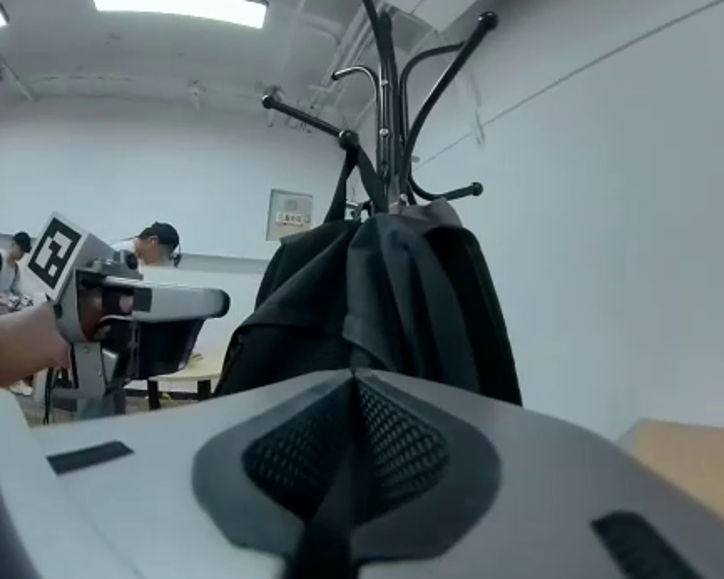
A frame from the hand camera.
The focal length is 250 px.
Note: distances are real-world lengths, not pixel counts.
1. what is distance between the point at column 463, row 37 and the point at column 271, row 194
217 centimeters
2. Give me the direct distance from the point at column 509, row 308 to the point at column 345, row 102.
247 centimeters
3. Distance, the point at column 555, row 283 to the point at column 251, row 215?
247 centimeters
